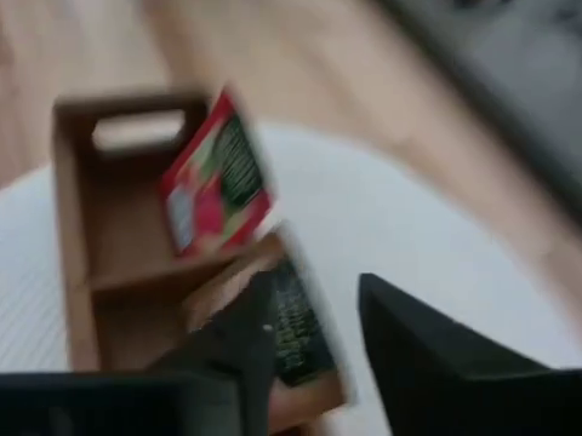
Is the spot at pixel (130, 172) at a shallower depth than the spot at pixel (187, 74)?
Yes.
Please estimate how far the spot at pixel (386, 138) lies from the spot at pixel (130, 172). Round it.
18 cm.
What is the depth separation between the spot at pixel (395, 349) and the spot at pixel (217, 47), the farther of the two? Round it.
24 cm.
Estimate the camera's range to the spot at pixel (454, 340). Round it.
7 cm.
